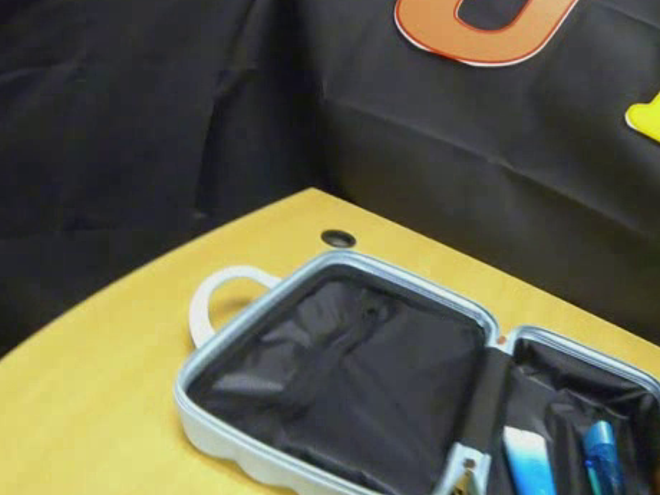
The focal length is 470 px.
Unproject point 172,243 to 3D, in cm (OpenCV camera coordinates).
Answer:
(-31.7, -2.5, 87.1)

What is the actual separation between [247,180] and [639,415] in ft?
2.61

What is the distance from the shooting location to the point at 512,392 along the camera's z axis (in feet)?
1.37

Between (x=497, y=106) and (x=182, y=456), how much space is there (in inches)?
25.69

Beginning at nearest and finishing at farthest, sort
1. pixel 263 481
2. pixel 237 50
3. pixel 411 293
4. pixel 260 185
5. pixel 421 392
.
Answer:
pixel 263 481
pixel 421 392
pixel 411 293
pixel 237 50
pixel 260 185

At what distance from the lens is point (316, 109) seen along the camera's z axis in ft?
2.63

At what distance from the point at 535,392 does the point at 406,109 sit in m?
0.54

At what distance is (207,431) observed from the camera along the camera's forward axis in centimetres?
28.7

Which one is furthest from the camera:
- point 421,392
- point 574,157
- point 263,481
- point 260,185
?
point 260,185

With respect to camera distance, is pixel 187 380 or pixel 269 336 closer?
pixel 187 380

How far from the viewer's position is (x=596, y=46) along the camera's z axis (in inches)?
21.68

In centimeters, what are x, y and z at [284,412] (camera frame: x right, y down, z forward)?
(-4.0, 12.8, 31.2)

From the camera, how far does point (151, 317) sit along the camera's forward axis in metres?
0.47

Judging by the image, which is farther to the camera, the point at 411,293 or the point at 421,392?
the point at 411,293

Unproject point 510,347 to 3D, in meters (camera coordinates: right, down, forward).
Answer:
(0.172, 0.110, 0.403)

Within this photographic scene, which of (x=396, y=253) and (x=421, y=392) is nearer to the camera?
(x=421, y=392)

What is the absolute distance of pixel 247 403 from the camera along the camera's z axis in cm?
31.3

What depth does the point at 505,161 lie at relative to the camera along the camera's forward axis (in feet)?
2.20

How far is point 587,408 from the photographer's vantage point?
413mm

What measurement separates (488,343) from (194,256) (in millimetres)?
394

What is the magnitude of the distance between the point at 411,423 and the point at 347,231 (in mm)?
458

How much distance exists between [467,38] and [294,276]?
512mm

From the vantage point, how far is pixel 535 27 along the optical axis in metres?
0.59
